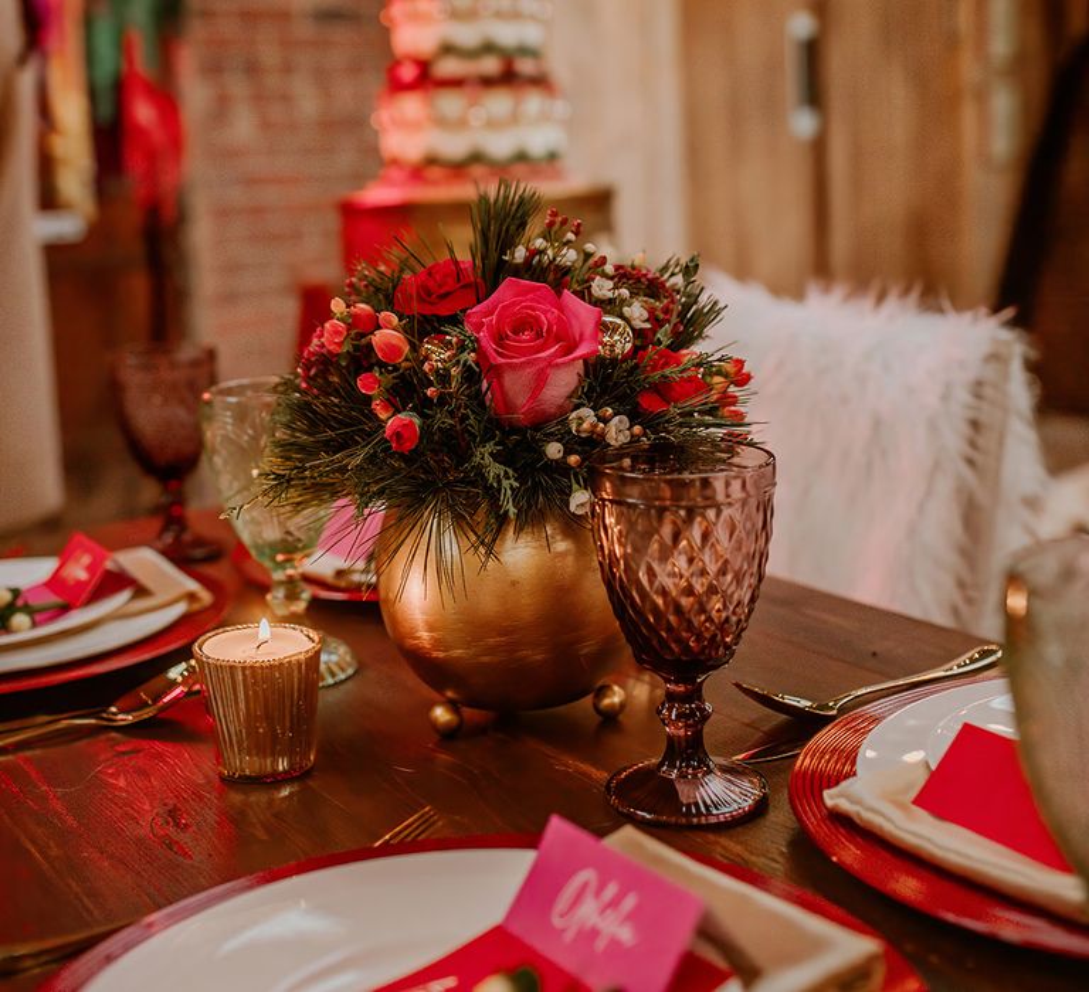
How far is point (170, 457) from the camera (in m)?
1.325
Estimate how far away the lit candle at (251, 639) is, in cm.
85.7
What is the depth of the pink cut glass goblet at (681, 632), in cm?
74.0
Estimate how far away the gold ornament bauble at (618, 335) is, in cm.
84.5
